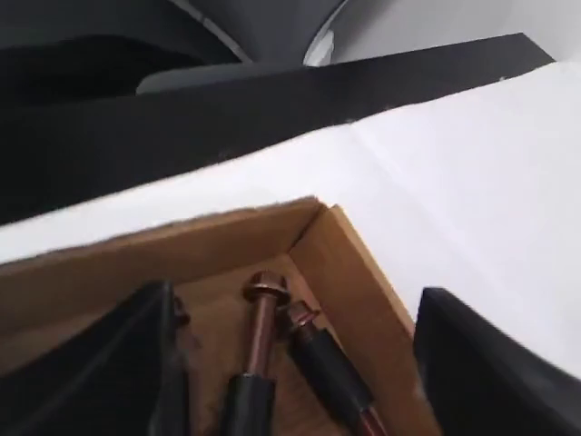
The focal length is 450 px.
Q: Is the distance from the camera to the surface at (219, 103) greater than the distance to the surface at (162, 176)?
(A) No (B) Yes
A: (B) Yes
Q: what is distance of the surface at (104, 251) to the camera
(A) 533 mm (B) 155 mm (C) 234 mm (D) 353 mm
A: (B) 155 mm
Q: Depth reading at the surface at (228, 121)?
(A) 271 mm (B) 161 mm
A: (A) 271 mm
